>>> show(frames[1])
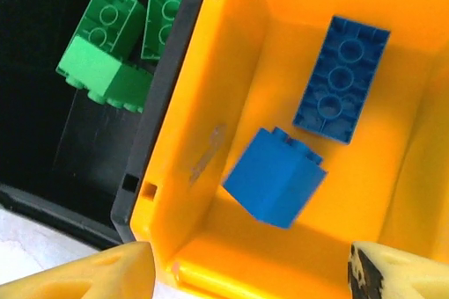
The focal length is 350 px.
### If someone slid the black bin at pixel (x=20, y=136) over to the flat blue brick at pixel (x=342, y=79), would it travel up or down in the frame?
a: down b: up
b: up

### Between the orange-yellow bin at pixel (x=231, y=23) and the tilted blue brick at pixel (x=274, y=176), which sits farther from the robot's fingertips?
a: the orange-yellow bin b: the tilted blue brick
a: the orange-yellow bin

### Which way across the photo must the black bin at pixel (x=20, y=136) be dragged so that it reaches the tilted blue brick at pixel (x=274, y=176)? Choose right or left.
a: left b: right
b: right

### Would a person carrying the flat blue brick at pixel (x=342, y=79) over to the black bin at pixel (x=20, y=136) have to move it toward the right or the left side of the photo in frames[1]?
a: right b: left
b: left

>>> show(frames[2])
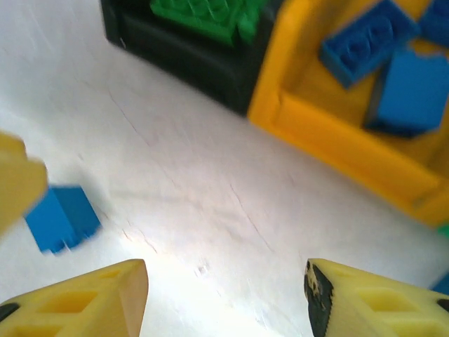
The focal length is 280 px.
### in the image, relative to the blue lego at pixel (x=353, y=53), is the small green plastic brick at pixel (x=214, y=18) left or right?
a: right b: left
b: left

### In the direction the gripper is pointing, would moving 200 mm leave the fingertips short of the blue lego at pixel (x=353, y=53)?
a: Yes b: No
b: No

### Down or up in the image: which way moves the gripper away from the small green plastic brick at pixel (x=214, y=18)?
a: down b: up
a: down

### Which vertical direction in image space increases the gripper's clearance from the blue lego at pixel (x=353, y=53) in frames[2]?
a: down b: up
a: down

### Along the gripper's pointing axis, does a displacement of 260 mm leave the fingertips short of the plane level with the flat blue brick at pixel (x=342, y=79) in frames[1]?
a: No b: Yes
a: No

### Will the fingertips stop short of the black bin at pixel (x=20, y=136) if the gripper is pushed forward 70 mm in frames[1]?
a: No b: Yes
b: Yes

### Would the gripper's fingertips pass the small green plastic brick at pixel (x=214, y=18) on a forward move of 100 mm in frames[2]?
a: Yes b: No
b: No

